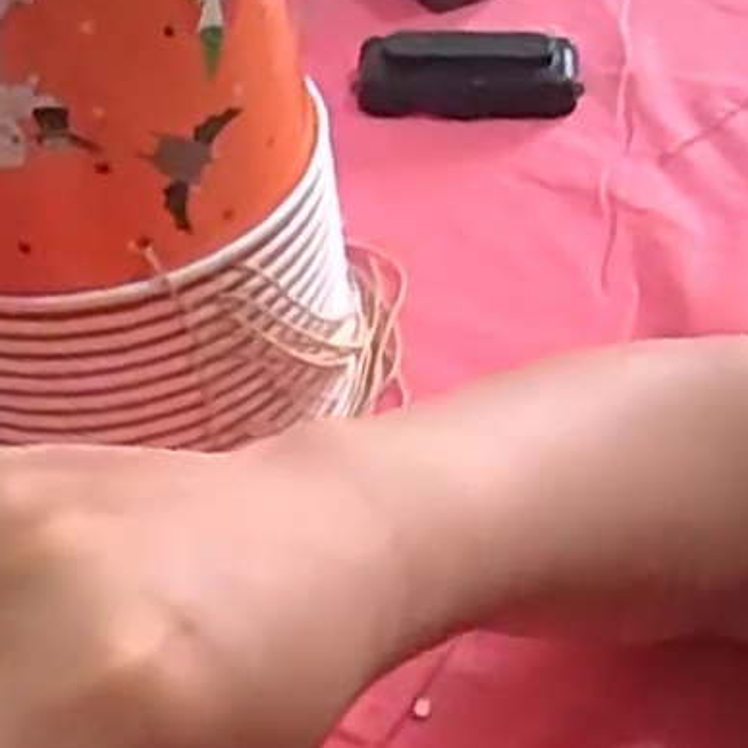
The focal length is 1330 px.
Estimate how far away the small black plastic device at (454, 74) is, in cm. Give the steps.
Edges: (354, 77), (580, 77)
Actual span ≈ 10.9 cm
Apparent span = 580 - 354 = 226 px
Distance from the camera = focal length · actual span / apparent span = 1330 · 10.9 / 226 = 64.1 cm
